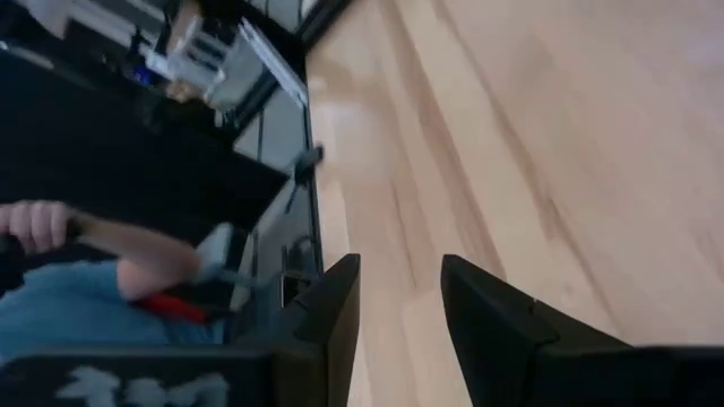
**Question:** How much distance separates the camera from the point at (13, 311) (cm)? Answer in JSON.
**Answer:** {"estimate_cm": 75.4}

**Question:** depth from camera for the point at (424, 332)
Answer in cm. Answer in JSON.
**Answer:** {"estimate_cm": 27.3}

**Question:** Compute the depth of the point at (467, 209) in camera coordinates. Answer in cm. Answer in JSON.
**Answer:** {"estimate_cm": 27.8}

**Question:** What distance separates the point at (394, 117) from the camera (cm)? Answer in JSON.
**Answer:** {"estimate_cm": 38.0}

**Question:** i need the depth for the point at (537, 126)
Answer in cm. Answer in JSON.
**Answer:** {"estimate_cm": 25.6}

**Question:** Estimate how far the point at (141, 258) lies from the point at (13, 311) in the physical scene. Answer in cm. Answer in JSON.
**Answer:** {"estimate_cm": 27.9}

